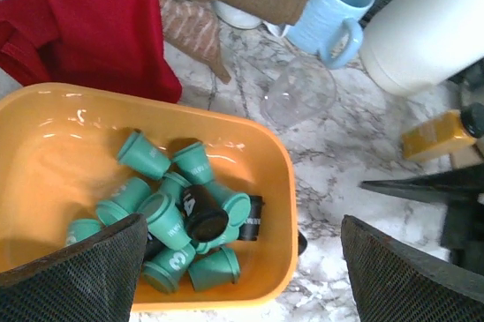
Question: Given the fingertips' 10 centimetres straight-line range, does the red cloth at <74, 25> lie out of range? Reply YES or NO.
Answer: YES

Question: is the blue mug at <331, 11> on the right or left of the robot hand in this shot?
Answer: right

Question: i'm wondering: would 20 centimetres forward take the fingertips past the blue mug at <331, 11>? Reply YES or NO.
Answer: NO

